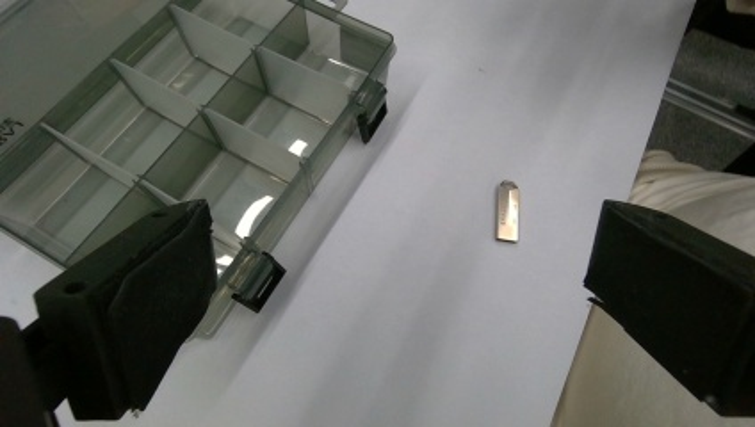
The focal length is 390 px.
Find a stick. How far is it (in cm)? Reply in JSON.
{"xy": [506, 212], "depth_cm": 23.0}
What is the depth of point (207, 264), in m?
0.078
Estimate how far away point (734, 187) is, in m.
0.307
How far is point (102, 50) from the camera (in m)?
0.259
